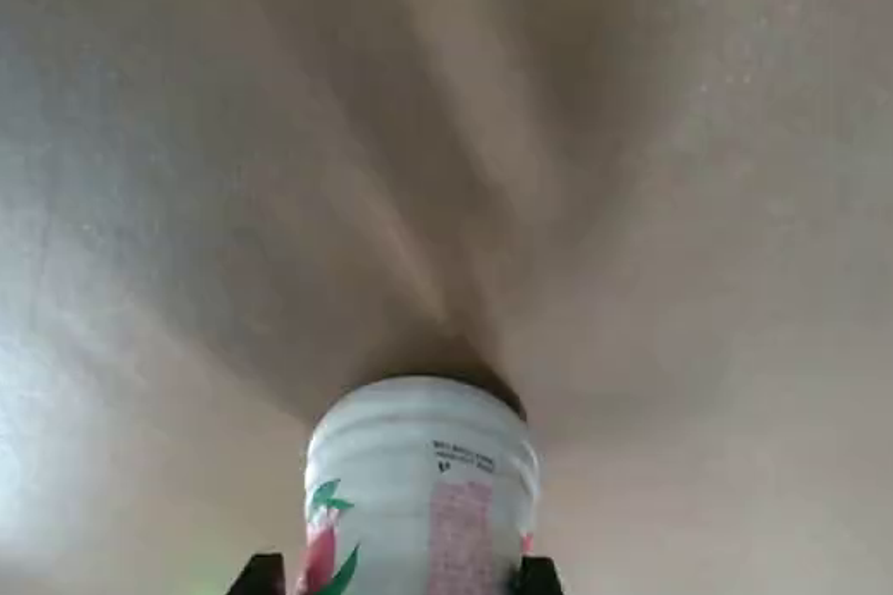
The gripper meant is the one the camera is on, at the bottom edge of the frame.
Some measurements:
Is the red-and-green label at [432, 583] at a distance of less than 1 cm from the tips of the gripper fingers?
no
